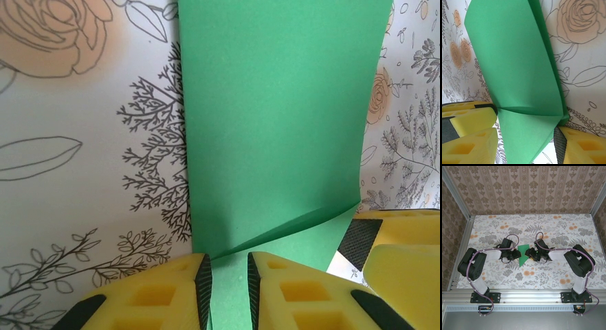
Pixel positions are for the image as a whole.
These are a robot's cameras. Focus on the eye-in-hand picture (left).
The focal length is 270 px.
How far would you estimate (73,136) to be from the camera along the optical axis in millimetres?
63

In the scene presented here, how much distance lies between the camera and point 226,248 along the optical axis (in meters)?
0.097

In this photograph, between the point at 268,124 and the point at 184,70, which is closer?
the point at 184,70

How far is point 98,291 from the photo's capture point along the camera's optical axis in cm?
6.6

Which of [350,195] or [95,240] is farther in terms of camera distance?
[350,195]

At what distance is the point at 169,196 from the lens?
0.081m

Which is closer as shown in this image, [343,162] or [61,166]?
[61,166]

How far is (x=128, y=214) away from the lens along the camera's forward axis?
0.244 ft

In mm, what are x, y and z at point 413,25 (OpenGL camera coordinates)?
(108, 79, -149)

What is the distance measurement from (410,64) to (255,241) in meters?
0.143

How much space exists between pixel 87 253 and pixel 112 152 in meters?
0.027

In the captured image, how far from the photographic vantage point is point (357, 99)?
0.127m

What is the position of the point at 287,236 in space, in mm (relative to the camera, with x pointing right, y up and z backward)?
(28, -31, -116)

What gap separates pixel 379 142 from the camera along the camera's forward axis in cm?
15.3

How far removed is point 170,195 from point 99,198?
2.0 cm

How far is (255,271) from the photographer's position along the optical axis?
3.01 inches
